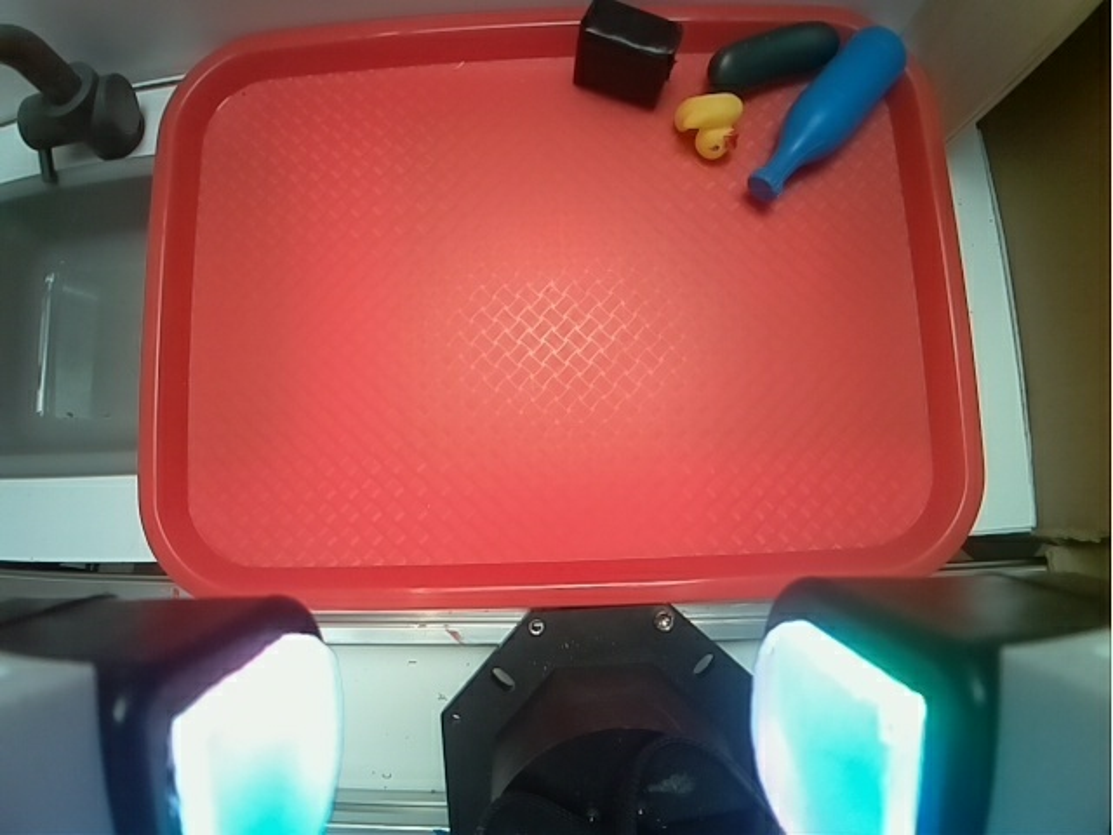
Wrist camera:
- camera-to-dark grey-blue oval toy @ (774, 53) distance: 11.2 in.
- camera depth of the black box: 10.7 in.
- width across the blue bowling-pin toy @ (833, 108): 1.3 in.
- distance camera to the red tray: 11.8 in.
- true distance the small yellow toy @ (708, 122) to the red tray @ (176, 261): 11.4 in.
